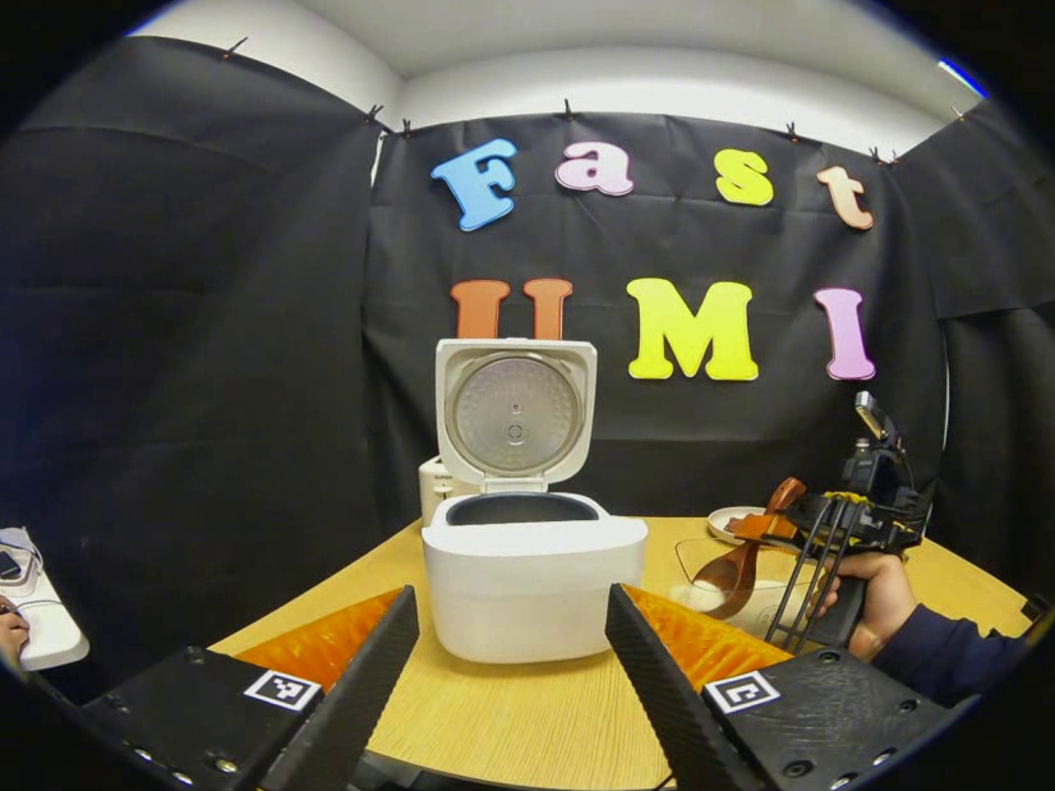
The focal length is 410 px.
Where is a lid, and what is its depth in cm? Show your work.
Location: (511, 381)
Edge pixels: (437, 415), (592, 415)
Size in the image = 592 - 437 = 155 px
True size ≈ 22.0 cm
Distance = focal length · true size / size in the image = 410 · 22.0 / 155 = 58.2 cm
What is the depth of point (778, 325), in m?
0.892
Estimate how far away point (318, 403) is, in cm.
87.0
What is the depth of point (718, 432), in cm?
93.4
